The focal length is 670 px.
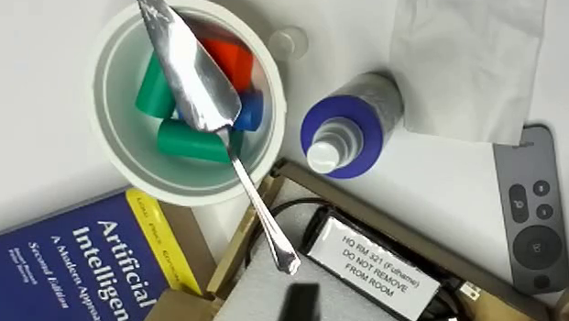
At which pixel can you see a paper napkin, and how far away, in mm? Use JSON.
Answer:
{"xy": [476, 16], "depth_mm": 497}

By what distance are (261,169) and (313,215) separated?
0.07 meters

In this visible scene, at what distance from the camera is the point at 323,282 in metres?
0.54

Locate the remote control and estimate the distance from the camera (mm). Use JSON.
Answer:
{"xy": [534, 210], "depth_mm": 513}

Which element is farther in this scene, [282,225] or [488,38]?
[282,225]

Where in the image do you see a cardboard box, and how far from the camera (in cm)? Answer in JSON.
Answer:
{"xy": [421, 246], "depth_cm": 52.8}

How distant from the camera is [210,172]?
21.55 inches

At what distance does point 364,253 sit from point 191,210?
16.0 cm

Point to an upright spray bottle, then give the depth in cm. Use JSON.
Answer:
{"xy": [360, 124], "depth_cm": 39.9}

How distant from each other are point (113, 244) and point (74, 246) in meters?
0.03

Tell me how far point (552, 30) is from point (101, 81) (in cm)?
33.7

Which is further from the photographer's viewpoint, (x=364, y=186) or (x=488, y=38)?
(x=364, y=186)

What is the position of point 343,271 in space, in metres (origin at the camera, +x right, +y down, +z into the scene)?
(0.047, 0.090, 0.534)

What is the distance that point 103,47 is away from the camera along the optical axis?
0.52 m

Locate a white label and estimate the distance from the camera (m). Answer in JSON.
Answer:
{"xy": [374, 270], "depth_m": 0.526}

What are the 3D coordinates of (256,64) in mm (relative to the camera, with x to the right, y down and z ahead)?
(-20, -71, 525)

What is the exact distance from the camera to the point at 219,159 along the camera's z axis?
0.54 m

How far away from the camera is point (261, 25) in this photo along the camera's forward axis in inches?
21.40

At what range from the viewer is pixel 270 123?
0.52 metres

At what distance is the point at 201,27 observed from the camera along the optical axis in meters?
0.52

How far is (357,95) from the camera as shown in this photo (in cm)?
41.9

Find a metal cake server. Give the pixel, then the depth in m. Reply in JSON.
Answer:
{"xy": [198, 87], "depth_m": 0.505}
